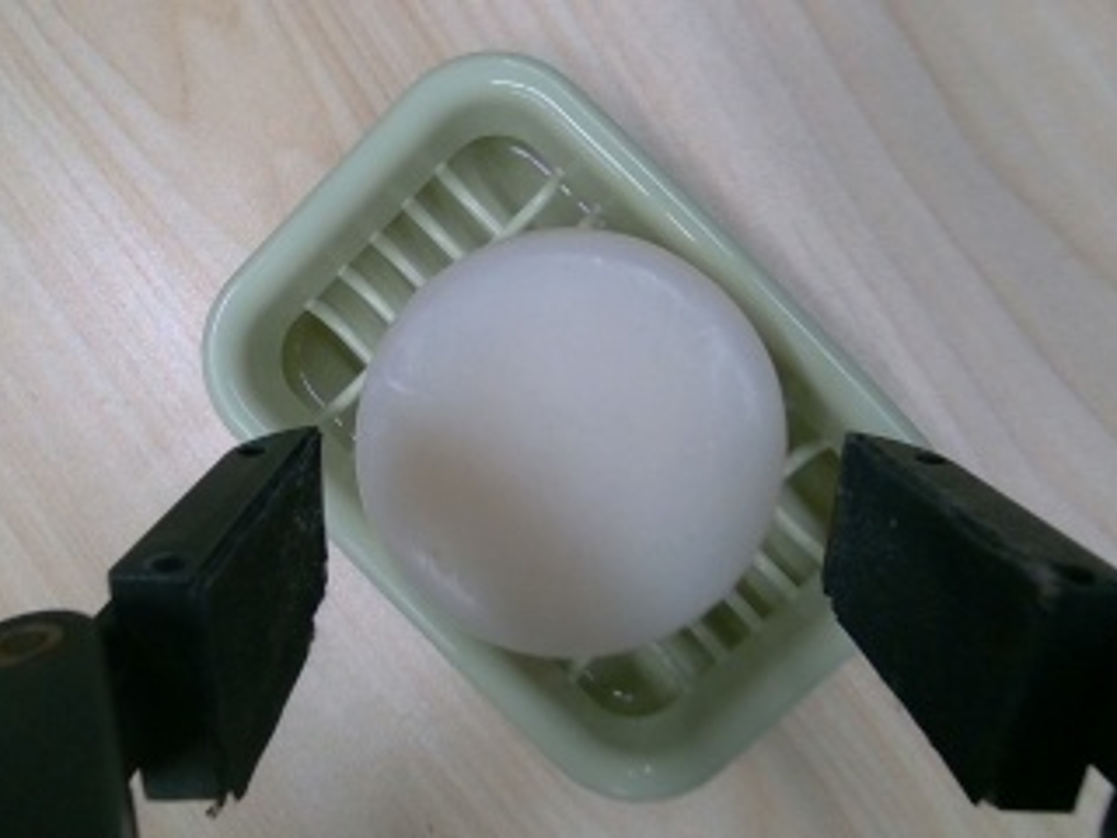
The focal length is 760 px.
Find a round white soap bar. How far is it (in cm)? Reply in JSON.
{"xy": [567, 466], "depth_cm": 11.1}
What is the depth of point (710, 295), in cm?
11.1
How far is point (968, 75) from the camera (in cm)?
14.6
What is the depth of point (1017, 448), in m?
0.150
